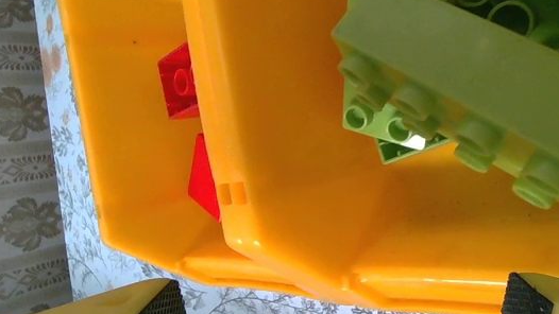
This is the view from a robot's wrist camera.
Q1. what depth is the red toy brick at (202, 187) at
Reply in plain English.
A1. The depth is 0.222m.

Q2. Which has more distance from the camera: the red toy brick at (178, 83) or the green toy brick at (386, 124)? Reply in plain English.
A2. The red toy brick is further away.

